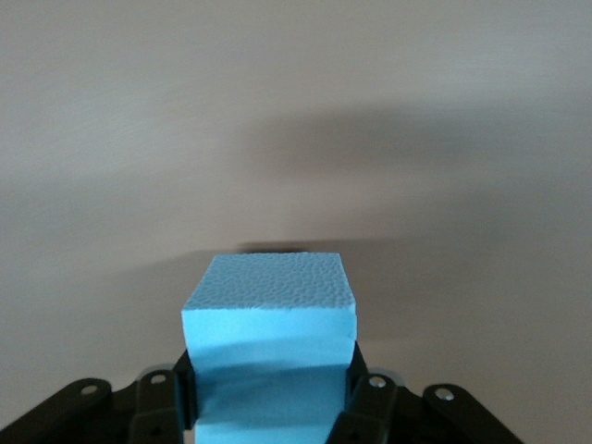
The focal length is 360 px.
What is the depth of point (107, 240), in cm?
18.0
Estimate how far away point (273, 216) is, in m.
0.181
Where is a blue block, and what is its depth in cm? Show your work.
Position in the image: (270, 318)
Endpoints: (187, 348), (352, 348)
Apparent span = 352 - 187 = 165 px
True span: about 5.5 cm
Distance from the camera = focal length * true span / apparent span = 360 * 5.5 / 165 = 12.0 cm
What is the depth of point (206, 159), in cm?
17.3
